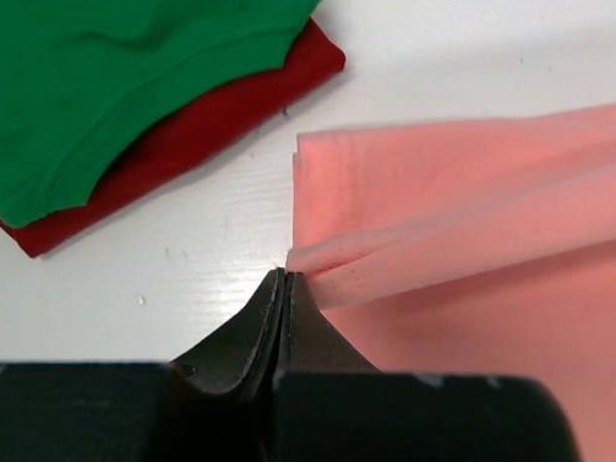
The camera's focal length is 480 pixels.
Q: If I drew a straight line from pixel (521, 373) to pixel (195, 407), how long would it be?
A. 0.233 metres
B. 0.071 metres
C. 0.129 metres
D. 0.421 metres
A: A
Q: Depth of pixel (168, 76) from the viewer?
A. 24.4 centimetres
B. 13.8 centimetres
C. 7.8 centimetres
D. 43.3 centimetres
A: A
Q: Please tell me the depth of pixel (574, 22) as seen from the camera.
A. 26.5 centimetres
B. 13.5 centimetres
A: A
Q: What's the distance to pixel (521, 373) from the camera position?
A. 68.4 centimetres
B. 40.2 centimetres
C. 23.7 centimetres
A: C
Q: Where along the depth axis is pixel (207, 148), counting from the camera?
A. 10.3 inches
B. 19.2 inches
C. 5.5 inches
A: A
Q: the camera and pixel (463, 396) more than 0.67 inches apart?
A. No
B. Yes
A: B
